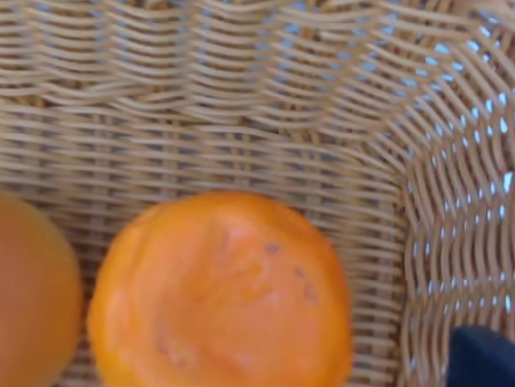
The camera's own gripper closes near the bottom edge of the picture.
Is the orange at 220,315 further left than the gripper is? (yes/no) No
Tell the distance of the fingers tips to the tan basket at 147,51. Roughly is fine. 0.13 meters
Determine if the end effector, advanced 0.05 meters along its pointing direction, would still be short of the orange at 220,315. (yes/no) Yes
